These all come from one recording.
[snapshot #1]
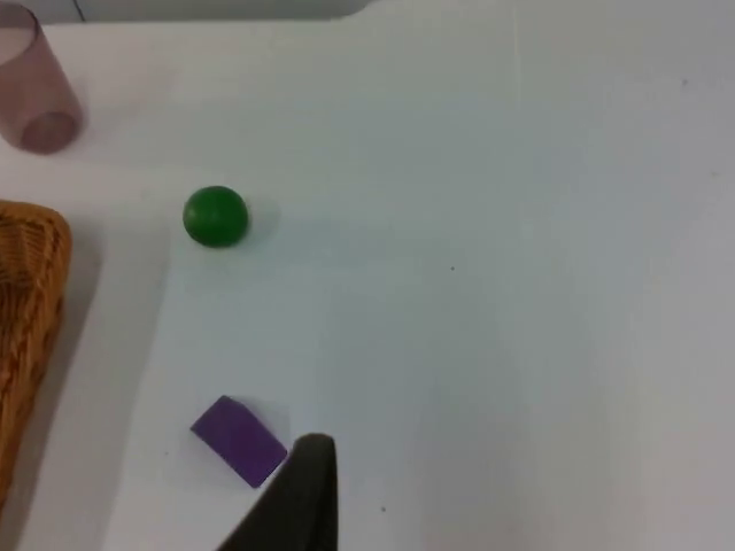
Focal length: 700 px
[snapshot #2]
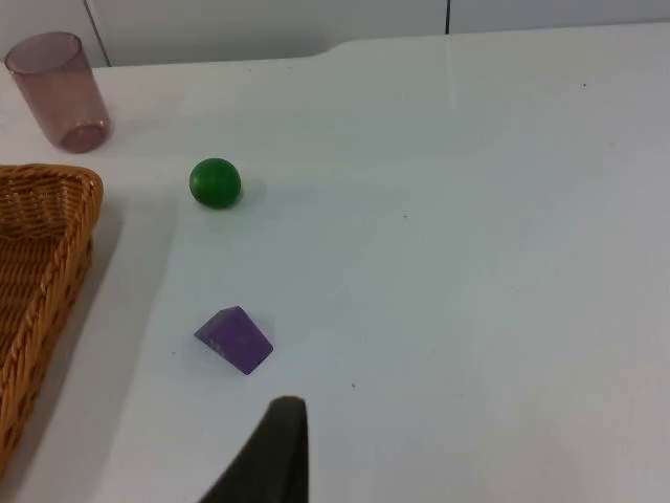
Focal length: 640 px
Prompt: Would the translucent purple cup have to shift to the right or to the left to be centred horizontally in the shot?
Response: right

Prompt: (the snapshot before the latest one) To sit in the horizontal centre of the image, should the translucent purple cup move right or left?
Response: right

